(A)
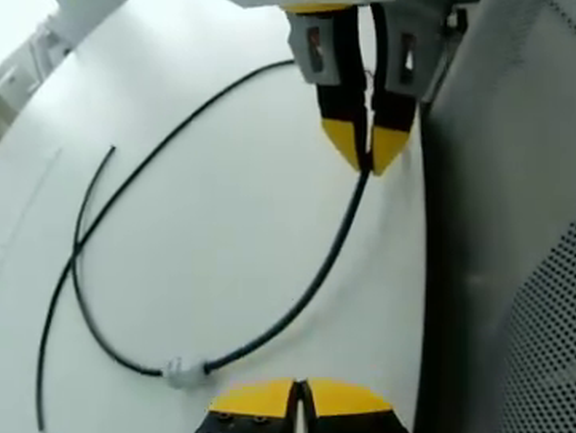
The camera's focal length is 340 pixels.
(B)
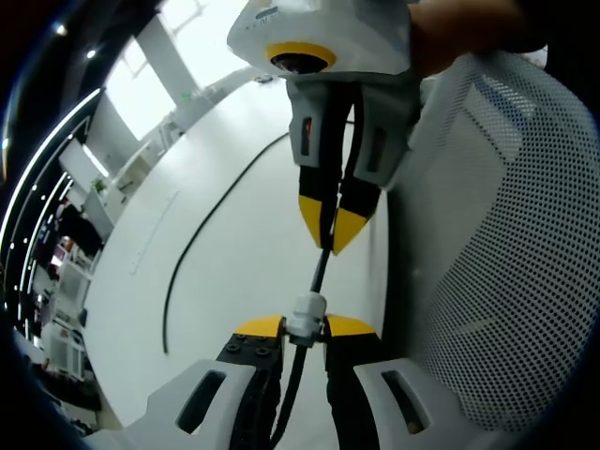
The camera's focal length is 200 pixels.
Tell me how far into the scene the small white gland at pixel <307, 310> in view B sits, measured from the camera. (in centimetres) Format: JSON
{"value_cm": 10.1}

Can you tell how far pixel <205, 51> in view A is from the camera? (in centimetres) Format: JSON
{"value_cm": 49.3}

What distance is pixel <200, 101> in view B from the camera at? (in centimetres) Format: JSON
{"value_cm": 123.6}

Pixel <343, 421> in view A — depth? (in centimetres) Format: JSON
{"value_cm": 7.9}

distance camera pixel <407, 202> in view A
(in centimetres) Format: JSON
{"value_cm": 23.6}

